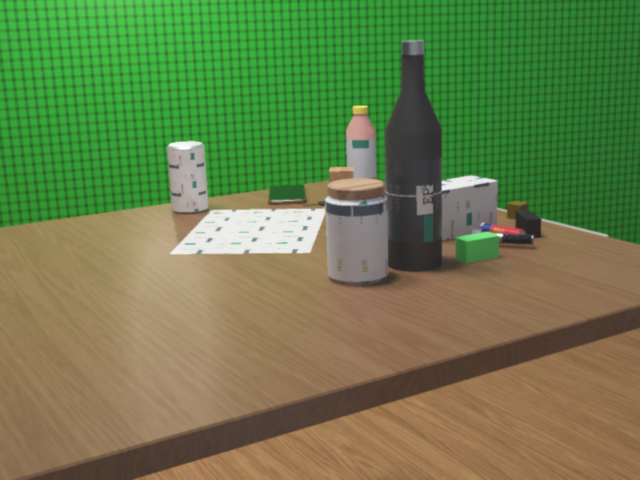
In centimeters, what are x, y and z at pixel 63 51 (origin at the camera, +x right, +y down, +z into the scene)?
(-102.0, -74.9, 349.7)

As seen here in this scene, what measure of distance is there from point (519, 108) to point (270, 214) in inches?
110.18

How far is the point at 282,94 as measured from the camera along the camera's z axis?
3.77 meters

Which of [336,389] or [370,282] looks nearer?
[336,389]

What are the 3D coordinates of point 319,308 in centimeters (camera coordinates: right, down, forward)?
(-0.1, 8.1, 104.6)

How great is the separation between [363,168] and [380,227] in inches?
25.79

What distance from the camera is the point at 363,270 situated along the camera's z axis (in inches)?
44.12

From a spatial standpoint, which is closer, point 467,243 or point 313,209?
point 467,243

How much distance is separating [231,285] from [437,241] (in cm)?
28.2

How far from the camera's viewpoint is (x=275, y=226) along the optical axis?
145.8cm

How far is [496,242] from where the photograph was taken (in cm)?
122.6

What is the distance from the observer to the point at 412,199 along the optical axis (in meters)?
1.15

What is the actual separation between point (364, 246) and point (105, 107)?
2.70 metres

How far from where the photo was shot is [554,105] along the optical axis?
162.90 inches

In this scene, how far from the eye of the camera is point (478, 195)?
4.433ft

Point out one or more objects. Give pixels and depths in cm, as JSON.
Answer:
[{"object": "jar", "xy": [357, 231], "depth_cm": 110.7}, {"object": "bottle", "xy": [413, 171], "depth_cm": 114.5}]

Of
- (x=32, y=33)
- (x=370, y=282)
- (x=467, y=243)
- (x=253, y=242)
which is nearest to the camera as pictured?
(x=370, y=282)

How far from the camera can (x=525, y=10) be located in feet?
13.08
